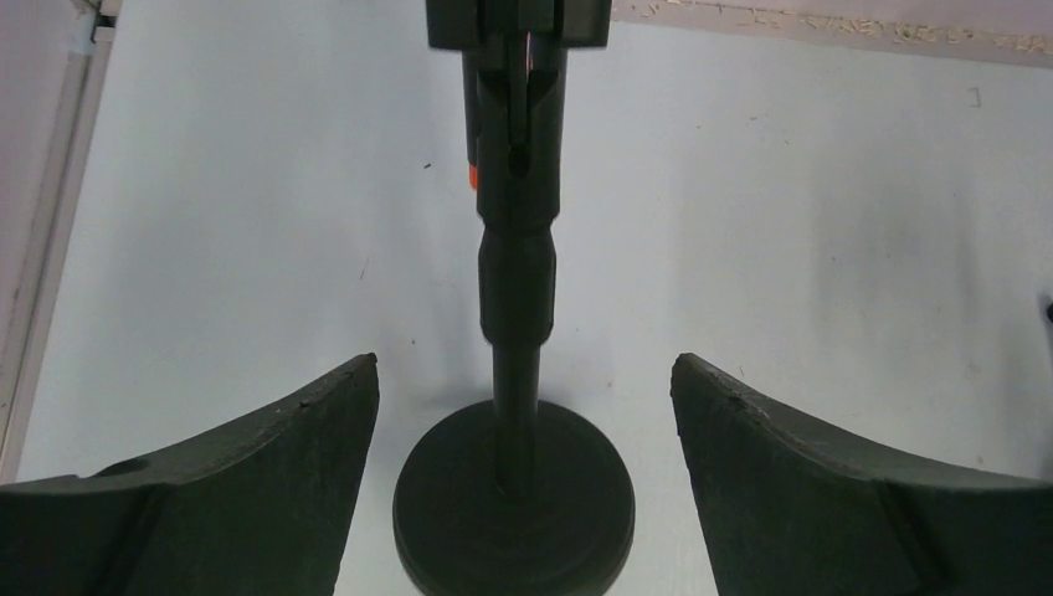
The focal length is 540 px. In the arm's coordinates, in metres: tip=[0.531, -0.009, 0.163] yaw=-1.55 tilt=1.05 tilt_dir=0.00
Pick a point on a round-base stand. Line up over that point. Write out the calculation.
Round-base stand: at (488, 545)
Going straight down, the gripper lands at: (522, 372)
Error right in the picture: about -0.012 m
Error up in the picture: about -0.068 m
Picture right, in the arm's axes = (cos(yaw), sin(yaw)) = (cos(-1.55), sin(-1.55)) = (0.021, -1.000)
Picture up, in the arm's axes = (-sin(yaw), cos(yaw)) = (1.000, 0.021)
Move = error right * picture right + error up * picture up = -0.012 * (0.021, -1.000) + (-0.068) * (1.000, 0.021) = (-0.068, 0.011) m
New position = tip + move = (0.531, -0.009) + (-0.068, 0.011) = (0.463, 0.002) m
Distance to move = sqrt((-0.068)^2 + 0.011^2) = 0.069 m
Lined up before the move (within 0.02 m)? 0.069 >= 0.02, so no
